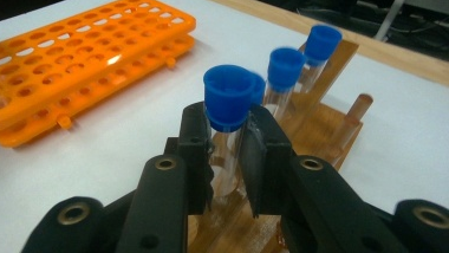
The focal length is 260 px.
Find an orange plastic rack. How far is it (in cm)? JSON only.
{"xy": [63, 65], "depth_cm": 24.9}
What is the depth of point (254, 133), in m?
0.081
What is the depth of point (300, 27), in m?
0.433
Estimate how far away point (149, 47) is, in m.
0.282
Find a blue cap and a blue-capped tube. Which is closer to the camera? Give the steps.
Blue cap: at (228, 79), depth ≈ 8.0 cm
Blue-capped tube: at (324, 37), depth ≈ 13.5 cm
Compare the depths: 8.0 < 13.5
Closer: blue cap
